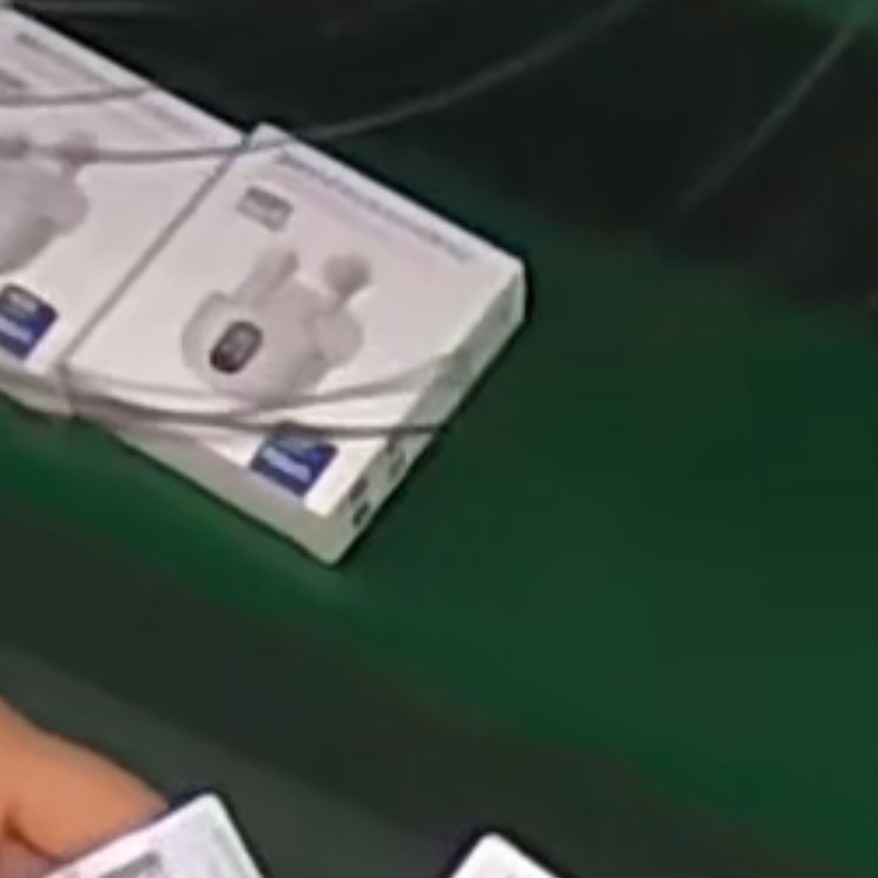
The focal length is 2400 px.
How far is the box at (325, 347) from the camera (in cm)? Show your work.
Opposite edges: (406, 196), (188, 481)
Real size: about 10.0 cm
Apparent size = sqrt((406 - 188)^2 + (481 - 196)^2) = 359 px
Depth = focal length * real size / apparent size = 2400 * 10.0 / 359 = 66.9 cm
